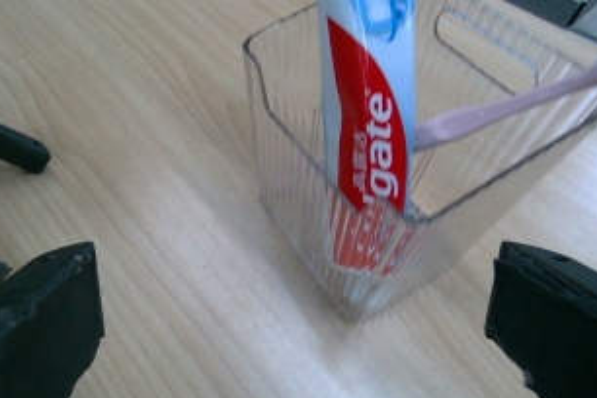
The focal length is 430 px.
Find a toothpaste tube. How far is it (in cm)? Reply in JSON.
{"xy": [367, 41], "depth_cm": 16.2}
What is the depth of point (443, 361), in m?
0.21
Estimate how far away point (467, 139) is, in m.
0.20
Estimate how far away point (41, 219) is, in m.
0.26
